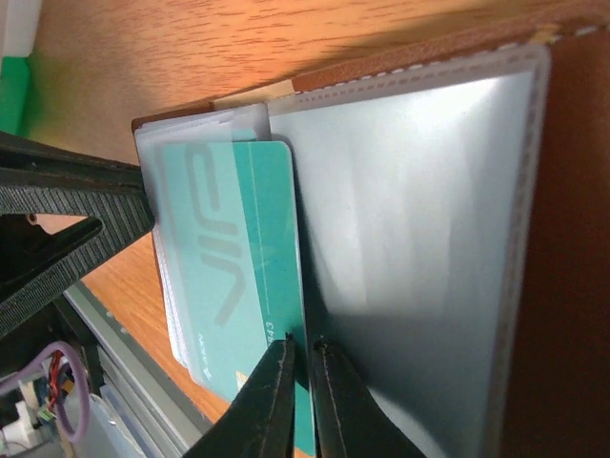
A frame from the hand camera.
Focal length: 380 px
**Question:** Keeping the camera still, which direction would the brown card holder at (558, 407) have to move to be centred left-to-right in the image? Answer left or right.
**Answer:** left

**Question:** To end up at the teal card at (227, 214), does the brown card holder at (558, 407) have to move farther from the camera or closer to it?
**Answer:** farther

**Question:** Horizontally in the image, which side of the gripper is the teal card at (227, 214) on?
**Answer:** left

